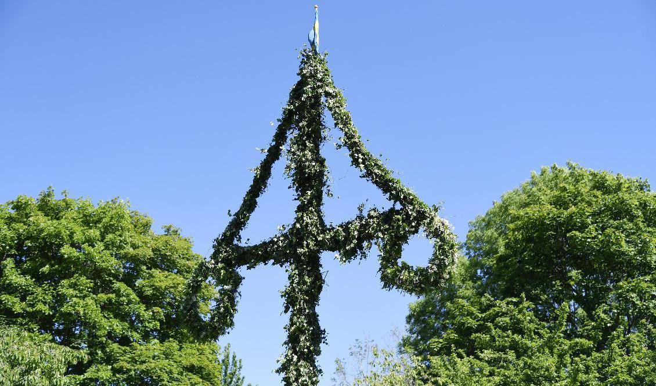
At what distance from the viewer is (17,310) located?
23453 millimetres

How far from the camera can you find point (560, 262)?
2392cm

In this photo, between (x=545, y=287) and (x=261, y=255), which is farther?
(x=545, y=287)

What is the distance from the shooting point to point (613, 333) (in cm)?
2009

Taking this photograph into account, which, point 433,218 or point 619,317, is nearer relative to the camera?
point 433,218

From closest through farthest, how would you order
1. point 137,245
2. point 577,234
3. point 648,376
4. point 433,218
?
point 433,218
point 648,376
point 577,234
point 137,245

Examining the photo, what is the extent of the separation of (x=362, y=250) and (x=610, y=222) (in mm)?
14661

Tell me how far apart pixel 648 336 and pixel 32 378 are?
1948cm

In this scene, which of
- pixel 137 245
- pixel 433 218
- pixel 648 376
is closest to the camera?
pixel 433 218

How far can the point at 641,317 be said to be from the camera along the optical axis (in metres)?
21.5

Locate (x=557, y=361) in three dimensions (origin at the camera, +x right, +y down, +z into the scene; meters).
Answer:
(7.14, 5.27, 19.80)

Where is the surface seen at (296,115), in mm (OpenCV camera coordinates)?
(-627, -1531, 12594)

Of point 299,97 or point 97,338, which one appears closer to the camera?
point 299,97

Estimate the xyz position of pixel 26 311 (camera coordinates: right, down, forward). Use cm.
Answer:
(-1142, 448, 2405)

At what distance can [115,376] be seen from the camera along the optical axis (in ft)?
79.2

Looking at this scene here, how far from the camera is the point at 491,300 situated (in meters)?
24.7

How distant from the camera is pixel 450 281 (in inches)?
453

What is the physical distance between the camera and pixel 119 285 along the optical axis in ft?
81.8

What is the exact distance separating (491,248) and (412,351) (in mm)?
5953

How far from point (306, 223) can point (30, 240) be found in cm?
1819

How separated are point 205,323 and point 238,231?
1.95 metres

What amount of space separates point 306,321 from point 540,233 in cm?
1539

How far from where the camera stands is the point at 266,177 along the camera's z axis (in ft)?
41.8
